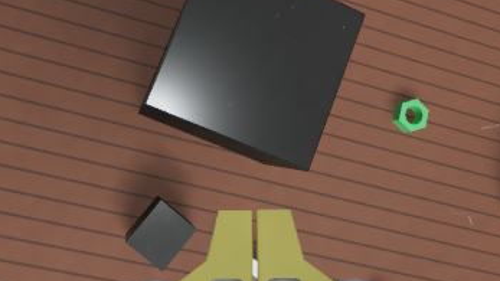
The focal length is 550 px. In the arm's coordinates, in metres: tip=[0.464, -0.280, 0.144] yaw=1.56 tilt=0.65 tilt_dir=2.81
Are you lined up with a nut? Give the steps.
Nut: at (418, 113)
Spot straight below the gripper: (204, 196)
Error right in the image ≈ 0.095 m
Error up in the image ≈ 0.034 m
Image right, in the arm's axes = (cos(yaw), sin(yaw)) = (cos(1.56), sin(1.56)) = (0.011, 1.000)
Image up, in the arm's axes = (-sin(yaw), cos(yaw)) = (-1.000, 0.011)
Move = error right · image right + error up · image up = 0.095 · (0.011, 1.000) + 0.034 · (-1.000, 0.011) = (-0.033, 0.095) m
Target = tip + move = (0.464, -0.280) + (-0.033, 0.095) = (0.431, -0.185) m
Distance to move = √((-0.033)² + 0.095²) = 0.101 m
Lined up (within 0.02 m)? 0.101 ≥ 0.02, so no
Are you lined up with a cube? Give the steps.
Cube: at (254, 62)
Spot straight below the gripper: (204, 196)
Error right in the image ≈ 0.007 m
Error up in the image ≈ 0.047 m
Image right, in the arm's axes = (cos(yaw), sin(yaw)) = (cos(1.56), sin(1.56)) = (0.011, 1.000)
Image up, in the arm's axes = (-sin(yaw), cos(yaw)) = (-1.000, 0.011)
Move = error right · image right + error up · image up = 0.007 · (0.011, 1.000) + 0.047 · (-1.000, 0.011) = (-0.047, 0.008) m
Target = tip + move = (0.464, -0.280) + (-0.047, 0.008) = (0.417, -0.272) m
Distance to move = √((-0.047)² + 0.008²) = 0.048 m
Lined up (within 0.02 m)? 0.048 ≥ 0.02, so no
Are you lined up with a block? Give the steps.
Block: at (159, 234)
Spot straight below the gripper: (204, 196)
Error right in the image ≈ -0.020 m
Error up in the image ≈ -0.010 m
Image right, in the arm's axes = (cos(yaw), sin(yaw)) = (cos(1.56), sin(1.56)) = (0.011, 1.000)
Image up, in the arm's axes = (-sin(yaw), cos(yaw)) = (-1.000, 0.011)
Move = error right · image right + error up · image up = -0.020 · (0.011, 1.000) + (-0.010) · (-1.000, 0.011) = (0.010, -0.020) m
Target = tip + move = (0.464, -0.280) + (0.010, -0.020) = (0.474, -0.300) m
Distance to move = √(0.010² + (-0.020)²) = 0.022 m
Lined up (within 0.02 m)? 0.022 ≥ 0.02, so no
